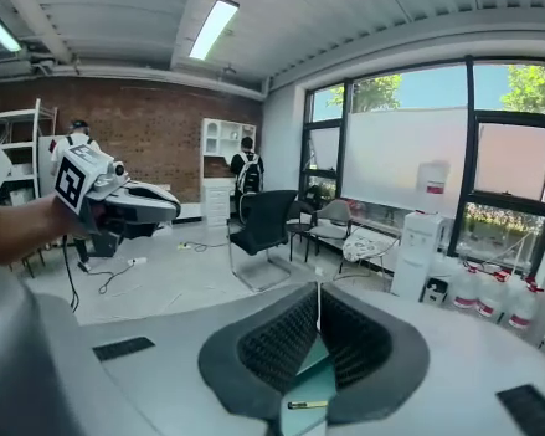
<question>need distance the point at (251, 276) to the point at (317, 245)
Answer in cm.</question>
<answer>approximately 120.0 centimeters</answer>
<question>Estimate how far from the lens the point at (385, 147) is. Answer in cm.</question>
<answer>approximately 238.8 centimeters</answer>
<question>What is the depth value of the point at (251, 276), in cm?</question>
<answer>approximately 243.8 centimeters</answer>
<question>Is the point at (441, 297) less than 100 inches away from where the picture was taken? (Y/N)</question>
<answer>Y</answer>
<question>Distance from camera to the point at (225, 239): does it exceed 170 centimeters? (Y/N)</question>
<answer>Y</answer>
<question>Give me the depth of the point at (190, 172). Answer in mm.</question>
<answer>approximately 4178 millimeters</answer>
